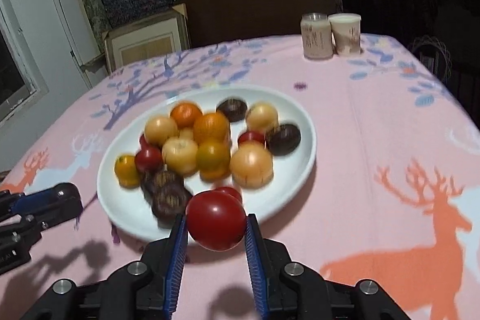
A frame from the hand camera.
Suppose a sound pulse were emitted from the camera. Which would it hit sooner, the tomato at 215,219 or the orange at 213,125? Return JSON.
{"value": "the tomato"}
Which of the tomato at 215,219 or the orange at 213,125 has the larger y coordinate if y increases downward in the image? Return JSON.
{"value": "the tomato"}
